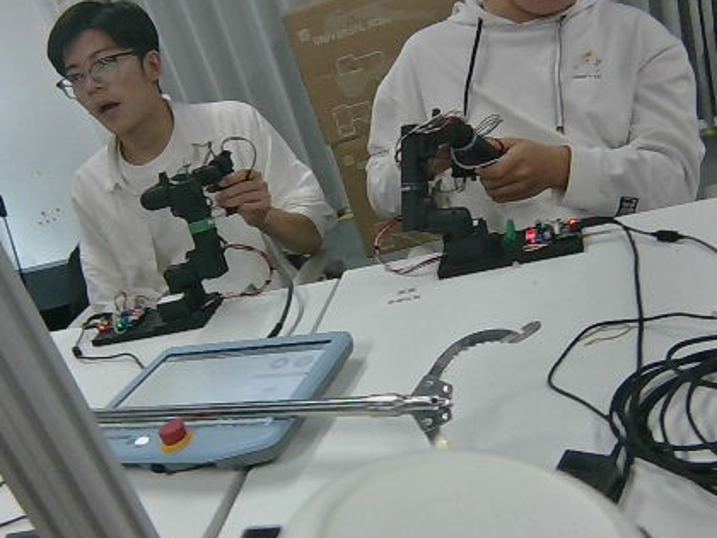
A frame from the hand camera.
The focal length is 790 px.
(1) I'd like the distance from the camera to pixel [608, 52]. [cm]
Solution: It's 131.7 centimeters away.
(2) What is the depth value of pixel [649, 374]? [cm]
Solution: That's 72.6 centimeters.
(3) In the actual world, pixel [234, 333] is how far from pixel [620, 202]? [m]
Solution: approx 0.631 meters
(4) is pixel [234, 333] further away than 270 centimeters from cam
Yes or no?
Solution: No
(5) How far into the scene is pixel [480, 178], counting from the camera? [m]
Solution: 1.209 meters, roughly.
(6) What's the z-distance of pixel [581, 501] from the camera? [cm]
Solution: Close to 12.9 centimeters.
